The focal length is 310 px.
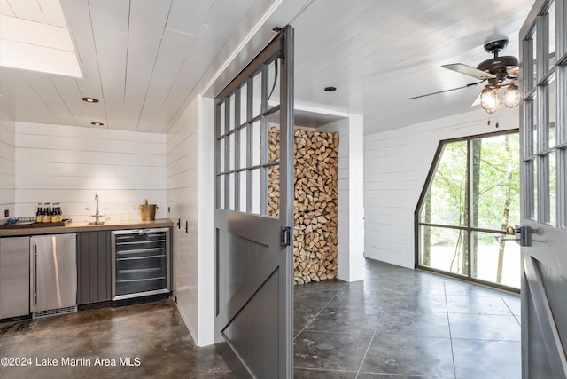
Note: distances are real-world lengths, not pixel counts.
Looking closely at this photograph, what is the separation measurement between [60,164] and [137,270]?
1.73m

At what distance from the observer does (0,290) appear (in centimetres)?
313

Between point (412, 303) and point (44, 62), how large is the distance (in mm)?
4082

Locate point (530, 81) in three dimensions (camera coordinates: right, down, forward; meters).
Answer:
(1.06, -0.47, 1.33)

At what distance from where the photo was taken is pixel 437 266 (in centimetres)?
484

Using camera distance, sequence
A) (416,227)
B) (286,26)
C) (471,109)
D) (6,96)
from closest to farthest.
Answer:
(286,26)
(6,96)
(471,109)
(416,227)

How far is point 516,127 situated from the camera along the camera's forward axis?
3719 millimetres

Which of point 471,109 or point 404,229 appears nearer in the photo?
point 471,109

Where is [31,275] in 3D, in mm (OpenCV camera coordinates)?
(-2651, 904, 3250)

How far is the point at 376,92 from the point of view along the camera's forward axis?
131 inches

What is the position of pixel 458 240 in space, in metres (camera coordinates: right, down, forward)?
(2.58, 0.74, 4.55)

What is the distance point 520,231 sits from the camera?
1.41 metres

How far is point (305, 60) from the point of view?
2.50m

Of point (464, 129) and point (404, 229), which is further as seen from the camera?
point (404, 229)

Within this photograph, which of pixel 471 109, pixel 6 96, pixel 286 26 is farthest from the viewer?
pixel 471 109

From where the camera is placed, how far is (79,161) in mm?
4094

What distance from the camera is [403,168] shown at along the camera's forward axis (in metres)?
5.19

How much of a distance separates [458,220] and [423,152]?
116 centimetres

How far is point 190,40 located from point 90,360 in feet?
8.19

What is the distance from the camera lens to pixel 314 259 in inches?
173

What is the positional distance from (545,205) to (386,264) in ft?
14.6

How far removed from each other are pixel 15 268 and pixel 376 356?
362 cm

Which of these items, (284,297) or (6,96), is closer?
(284,297)
